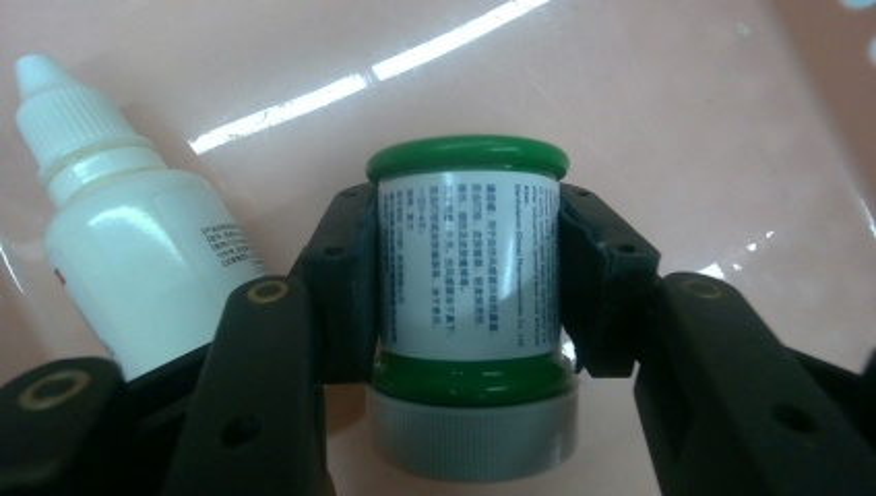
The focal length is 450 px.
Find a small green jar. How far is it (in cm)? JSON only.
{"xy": [472, 399], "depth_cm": 6.8}
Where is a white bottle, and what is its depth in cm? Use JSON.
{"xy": [149, 253], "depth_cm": 7.5}
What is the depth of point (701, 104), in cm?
11.3
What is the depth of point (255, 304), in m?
0.064
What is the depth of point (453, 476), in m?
0.069
